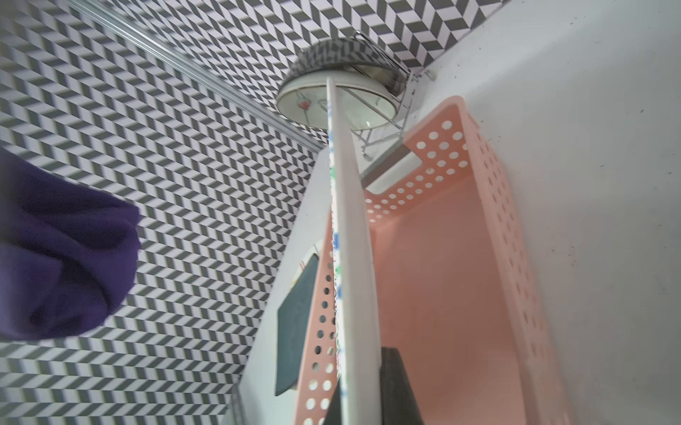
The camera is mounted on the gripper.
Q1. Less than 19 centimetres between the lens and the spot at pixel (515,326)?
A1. yes

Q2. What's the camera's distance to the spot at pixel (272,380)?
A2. 47.9 centimetres

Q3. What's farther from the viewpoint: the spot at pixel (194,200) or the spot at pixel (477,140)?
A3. the spot at pixel (194,200)

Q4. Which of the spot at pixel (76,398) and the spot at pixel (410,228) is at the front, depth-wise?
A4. the spot at pixel (410,228)

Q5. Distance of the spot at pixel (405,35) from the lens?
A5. 39.2 centimetres

